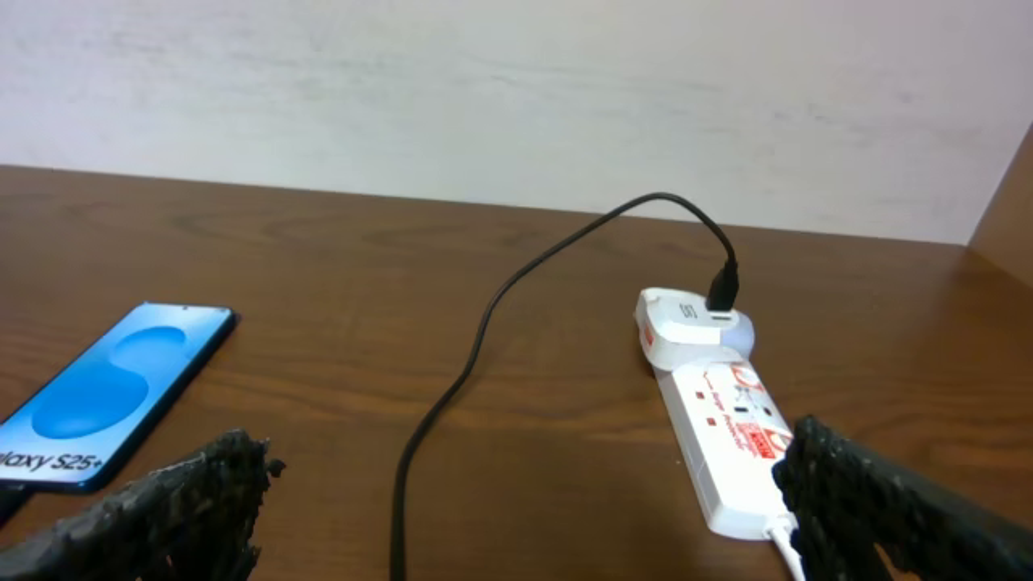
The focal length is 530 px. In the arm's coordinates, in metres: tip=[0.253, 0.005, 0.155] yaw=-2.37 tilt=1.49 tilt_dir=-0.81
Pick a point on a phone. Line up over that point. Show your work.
Phone: at (73, 433)
Spot straight below the gripper: below the picture
Gap right in the picture: about -0.229 m
Gap up in the picture: about 0.139 m
Picture right, in the arm's axes = (cos(yaw), sin(yaw)) = (cos(-2.37), sin(-2.37)) = (-0.717, -0.697)
Picture up, in the arm's axes = (-sin(yaw), cos(yaw)) = (0.697, -0.717)
Move = gap right * picture right + gap up * picture up = -0.229 * (-0.717, -0.697) + 0.139 * (0.697, -0.717) = (0.261, 0.060) m
Target = tip + move = (0.253, 0.005) + (0.261, 0.060) = (0.514, 0.065) m
Distance to move = sqrt(0.261^2 + 0.060^2) = 0.268 m
Lined up already (within 0.02 m)? 0.268 >= 0.02, so no
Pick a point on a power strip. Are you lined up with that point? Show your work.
Power strip: at (733, 433)
Spot straight below the gripper: below the picture
Gap right in the picture: about 0.132 m
Gap up in the picture: about 0.152 m
Picture right, in the arm's axes = (cos(yaw), sin(yaw)) = (cos(-2.37), sin(-2.37)) = (-0.717, -0.697)
Picture up, in the arm's axes = (-sin(yaw), cos(yaw)) = (0.697, -0.717)
Move = gap right * picture right + gap up * picture up = 0.132 * (-0.717, -0.697) + 0.152 * (0.697, -0.717) = (0.011, -0.201) m
Target = tip + move = (0.253, 0.005) + (0.011, -0.201) = (0.264, -0.196) m
Distance to move = sqrt(0.011^2 + (-0.201)^2) = 0.201 m
Lined up (within 0.02 m)? 0.201 >= 0.02, so no
